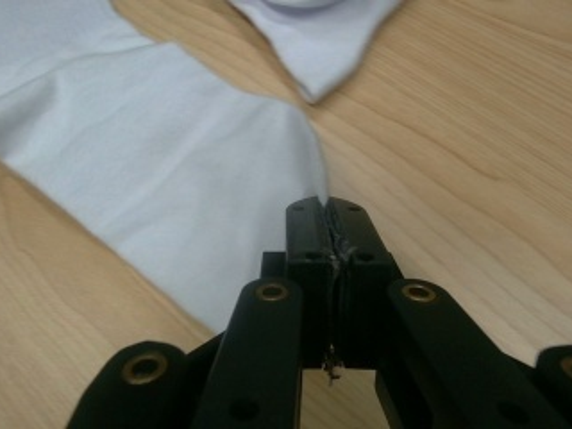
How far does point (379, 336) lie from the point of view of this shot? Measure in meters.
That's 0.077 meters.

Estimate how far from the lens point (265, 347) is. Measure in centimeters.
Maybe 5.8 centimeters.

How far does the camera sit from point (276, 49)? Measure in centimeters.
About 16.8 centimeters.

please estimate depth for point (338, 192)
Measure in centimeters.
Close to 15.0 centimeters.

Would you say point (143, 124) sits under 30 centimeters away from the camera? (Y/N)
Y

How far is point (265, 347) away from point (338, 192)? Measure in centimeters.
~9.9 centimeters

